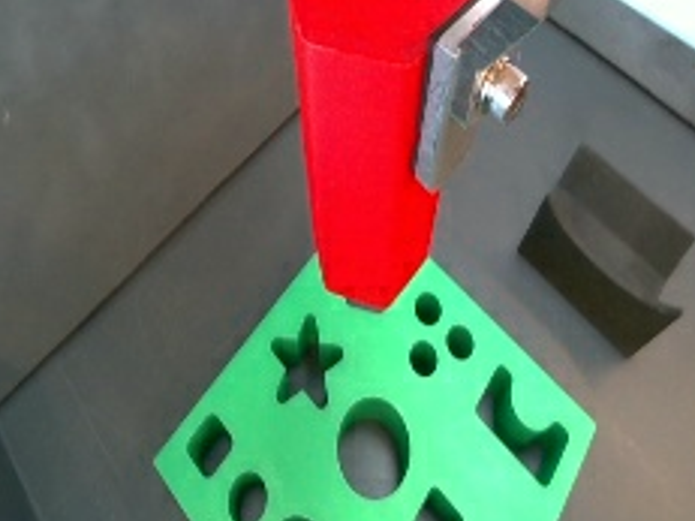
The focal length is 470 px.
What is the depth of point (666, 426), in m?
0.399
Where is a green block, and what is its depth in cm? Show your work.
Pixel: (488, 453)
Endpoints: (188, 417), (588, 417)
Span in the image = 588 - 188 = 400 px
Actual span: about 29.8 cm
Depth = focal length * actual span / span in the image = 470 * 29.8 / 400 = 35.0 cm
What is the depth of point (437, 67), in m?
0.110
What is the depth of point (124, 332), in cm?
42.0
